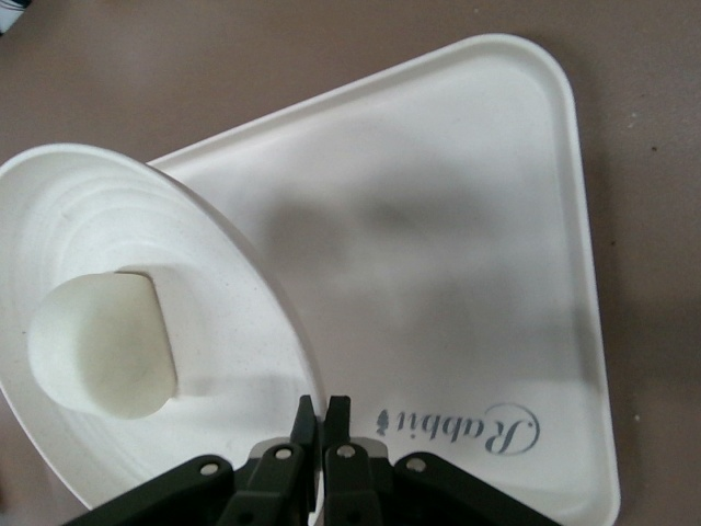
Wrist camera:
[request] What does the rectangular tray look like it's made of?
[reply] Probably white plastic or melamine
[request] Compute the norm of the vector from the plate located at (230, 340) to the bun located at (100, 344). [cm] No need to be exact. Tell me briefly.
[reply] Just about 5 centimeters.
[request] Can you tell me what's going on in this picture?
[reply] A black gripper hovers over a brown surface holding a white tray with grey lettering and a round white dish that has a pale, rounded, bun-like item in it.
